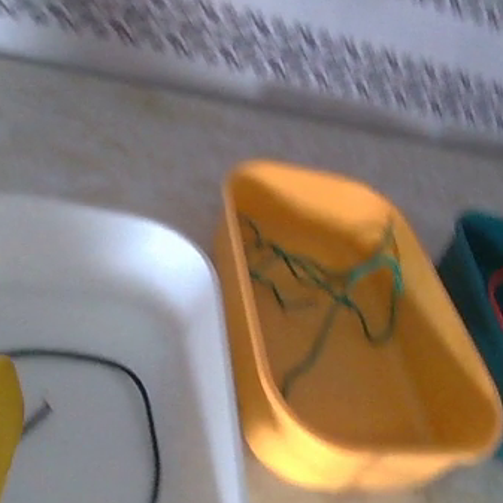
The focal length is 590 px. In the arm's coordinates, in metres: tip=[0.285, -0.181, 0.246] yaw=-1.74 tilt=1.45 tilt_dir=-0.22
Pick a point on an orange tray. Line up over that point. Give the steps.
Orange tray: at (452, 387)
Where the gripper would land: below the image
Gap right in the image ≈ 0.217 m
Gap up in the image ≈ 0.191 m
Image right, in the arm's axes = (cos(yaw), sin(yaw)) = (cos(-1.74), sin(-1.74)) = (-0.168, -0.986)
Image up, in the arm's axes = (-sin(yaw), cos(yaw)) = (0.986, -0.168)
Move = gap right × image right + gap up × image up = 0.217 × (-0.168, -0.986) + 0.191 × (0.986, -0.168) = (0.152, -0.246) m
Goal = tip + move = (0.285, -0.181) + (0.152, -0.246) = (0.437, -0.427) m
Length of the move = √(0.152² + (-0.246)²) = 0.289 m
Lined up before moving (within 0.02 m)? 0.289 ≥ 0.02, so no
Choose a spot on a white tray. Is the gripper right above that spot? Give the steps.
White tray: at (94, 223)
Where the gripper would land: below the image
Gap right in the image ≈ -0.040 m
Gap up in the image ≈ 0.223 m
Image right, in the arm's axes = (cos(yaw), sin(yaw)) = (cos(-1.74), sin(-1.74)) = (-0.168, -0.986)
Image up, in the arm's axes = (-sin(yaw), cos(yaw)) = (0.986, -0.168)
Move = gap right × image right + gap up × image up = -0.040 × (-0.168, -0.986) + 0.223 × (0.986, -0.168) = (0.227, 0.002) m
Goal = tip + move = (0.285, -0.181) + (0.227, 0.002) = (0.512, -0.179) m
Length of the move = √(0.227² + 0.002²) = 0.227 m
Lined up (within 0.02 m)? 0.227 ≥ 0.02, so no
